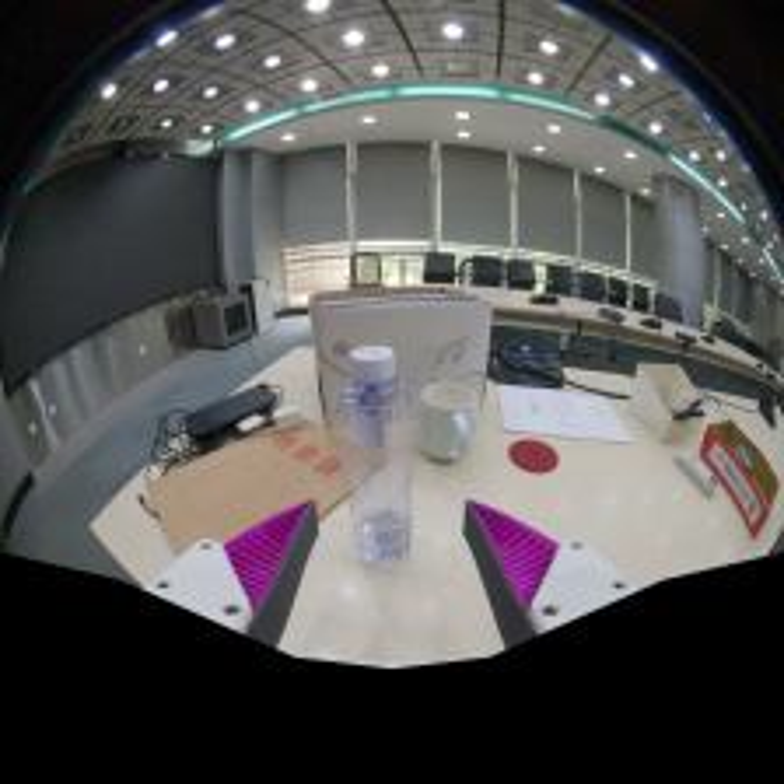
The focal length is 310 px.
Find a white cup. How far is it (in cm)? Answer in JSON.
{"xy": [449, 411], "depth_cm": 41.8}
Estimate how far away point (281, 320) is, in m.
4.878
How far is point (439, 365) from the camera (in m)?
0.539
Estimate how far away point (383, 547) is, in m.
0.278
